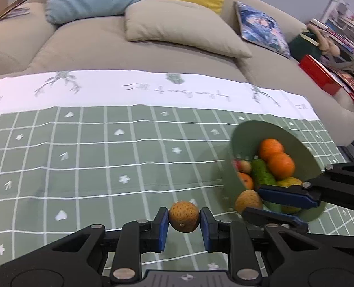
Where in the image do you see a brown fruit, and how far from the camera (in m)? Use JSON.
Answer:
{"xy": [184, 216], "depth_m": 0.142}

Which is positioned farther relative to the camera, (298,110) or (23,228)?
(298,110)

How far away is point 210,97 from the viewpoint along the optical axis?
51.0 cm

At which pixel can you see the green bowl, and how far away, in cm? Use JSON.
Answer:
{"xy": [242, 144], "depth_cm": 36.2}

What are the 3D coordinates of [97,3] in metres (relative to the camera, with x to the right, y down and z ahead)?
(-0.344, -0.609, 0.712)

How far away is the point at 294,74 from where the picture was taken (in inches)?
34.01

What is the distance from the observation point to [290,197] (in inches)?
5.94

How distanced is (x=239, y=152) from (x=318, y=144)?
1.095ft

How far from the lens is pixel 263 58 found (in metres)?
0.864

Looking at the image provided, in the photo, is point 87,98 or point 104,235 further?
point 87,98

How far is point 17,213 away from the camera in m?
0.211

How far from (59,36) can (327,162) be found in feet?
3.129

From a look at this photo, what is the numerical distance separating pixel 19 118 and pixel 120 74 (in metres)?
0.261

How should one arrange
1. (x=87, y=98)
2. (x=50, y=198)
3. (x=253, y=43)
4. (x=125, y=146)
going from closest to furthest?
1. (x=50, y=198)
2. (x=125, y=146)
3. (x=87, y=98)
4. (x=253, y=43)

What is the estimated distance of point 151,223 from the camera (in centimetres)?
11.4

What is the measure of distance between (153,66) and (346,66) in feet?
5.213

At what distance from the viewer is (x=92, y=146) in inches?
12.76

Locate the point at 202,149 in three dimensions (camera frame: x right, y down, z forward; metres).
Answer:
(0.045, 0.010, 0.380)

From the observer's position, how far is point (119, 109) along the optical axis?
399 millimetres
